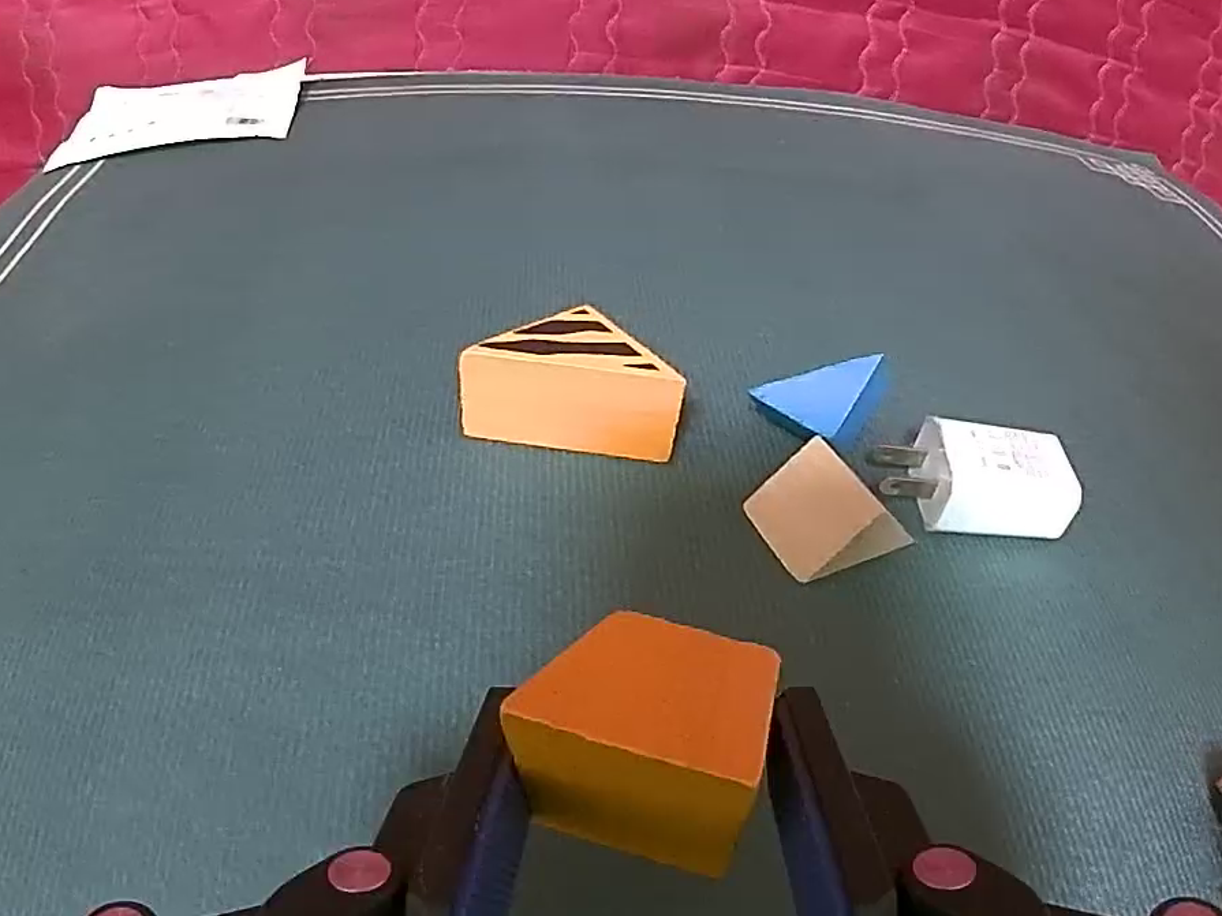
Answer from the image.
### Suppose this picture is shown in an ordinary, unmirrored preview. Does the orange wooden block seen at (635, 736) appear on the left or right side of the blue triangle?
Left.

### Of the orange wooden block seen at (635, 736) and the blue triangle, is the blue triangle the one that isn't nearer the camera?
Yes.

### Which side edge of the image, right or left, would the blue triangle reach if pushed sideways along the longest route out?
Left.

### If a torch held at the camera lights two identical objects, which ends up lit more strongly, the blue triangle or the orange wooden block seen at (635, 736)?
The orange wooden block.

